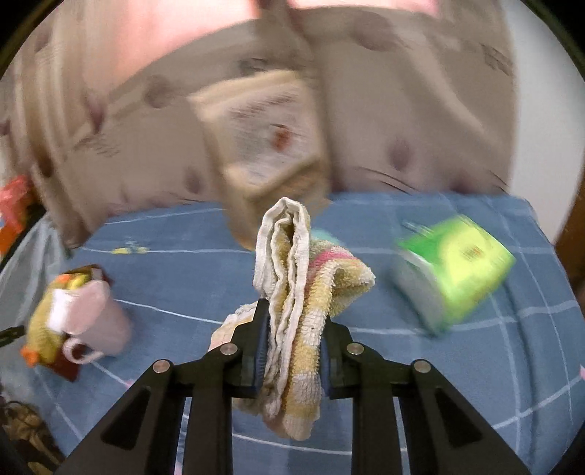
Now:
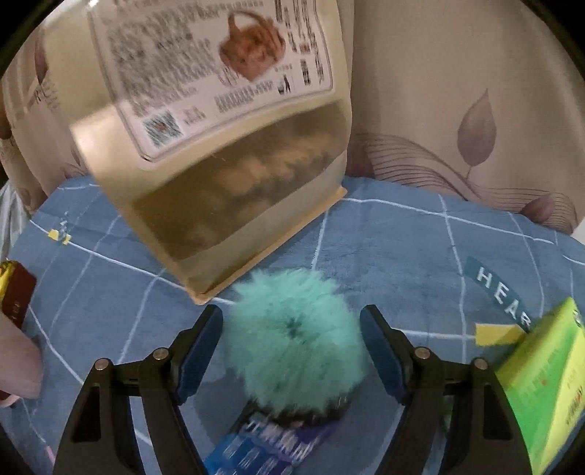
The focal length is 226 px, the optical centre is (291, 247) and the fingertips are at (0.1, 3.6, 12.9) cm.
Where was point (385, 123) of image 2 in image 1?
[344, 159]
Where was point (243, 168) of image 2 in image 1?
[282, 190]
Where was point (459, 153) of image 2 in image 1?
[391, 166]
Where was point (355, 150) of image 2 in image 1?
[332, 177]
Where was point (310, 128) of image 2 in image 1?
[308, 171]
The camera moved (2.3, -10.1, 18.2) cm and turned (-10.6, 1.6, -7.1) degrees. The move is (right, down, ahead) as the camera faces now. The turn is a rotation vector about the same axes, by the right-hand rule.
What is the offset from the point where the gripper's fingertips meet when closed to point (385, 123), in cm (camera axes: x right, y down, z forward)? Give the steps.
Match in image 1: (344, 159)
Lens distortion: too large to triangulate
Estimated depth ≈ 19.1 cm
Right of the camera ≈ 9.7 cm
Down from the camera ≈ -12.8 cm
Offset = (right, down, depth) - fingertips = (9.7, -12.8, 19.1) - (0.1, 3.6, 12.9) = (9.6, -16.4, 6.2) cm
Between the fingers? no
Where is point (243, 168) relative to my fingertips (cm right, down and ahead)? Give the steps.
Match in image 1: (282, 190)
Lens distortion: too large to triangulate
Estimated depth ≈ 13.6 cm
Right of the camera ≈ -3.0 cm
Down from the camera ≈ -5.0 cm
Offset = (right, down, depth) - fingertips = (-3.0, -5.0, 13.6) - (0.1, 3.6, 12.9) = (-3.1, -8.6, 0.7) cm
Between the fingers? no
